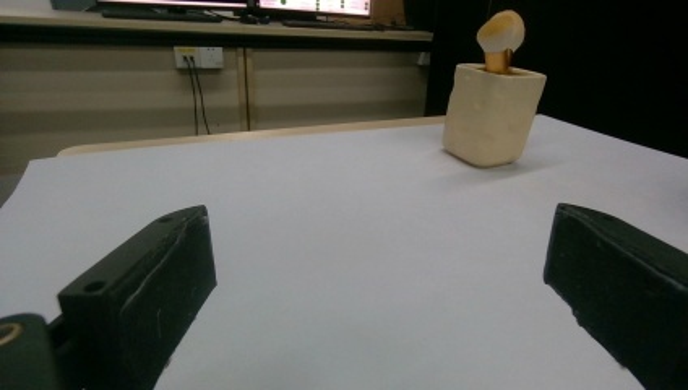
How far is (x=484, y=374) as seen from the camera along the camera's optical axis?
0.18 meters

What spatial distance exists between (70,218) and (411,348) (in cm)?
27.8

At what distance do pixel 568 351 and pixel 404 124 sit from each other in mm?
496

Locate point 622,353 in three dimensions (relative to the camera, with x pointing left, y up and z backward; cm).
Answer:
(-5.7, -3.2, -7.2)

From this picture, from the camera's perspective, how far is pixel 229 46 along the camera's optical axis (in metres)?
1.25

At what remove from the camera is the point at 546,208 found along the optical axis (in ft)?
1.14

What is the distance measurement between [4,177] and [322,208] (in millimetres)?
1509

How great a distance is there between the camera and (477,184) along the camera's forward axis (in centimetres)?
38.7

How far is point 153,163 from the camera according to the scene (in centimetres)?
37.8

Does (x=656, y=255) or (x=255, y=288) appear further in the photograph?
(x=255, y=288)

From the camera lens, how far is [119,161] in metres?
0.38

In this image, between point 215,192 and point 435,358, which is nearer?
point 435,358

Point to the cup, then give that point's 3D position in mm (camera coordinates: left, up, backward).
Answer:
[492,114], at (-165, 90, -391)

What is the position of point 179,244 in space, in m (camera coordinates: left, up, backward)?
(0.036, -0.011, -0.077)

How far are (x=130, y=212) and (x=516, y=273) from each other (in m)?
0.31

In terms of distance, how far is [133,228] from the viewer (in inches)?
10.74

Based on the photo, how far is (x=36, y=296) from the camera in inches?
8.14

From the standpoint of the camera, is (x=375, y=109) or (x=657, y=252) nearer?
(x=657, y=252)
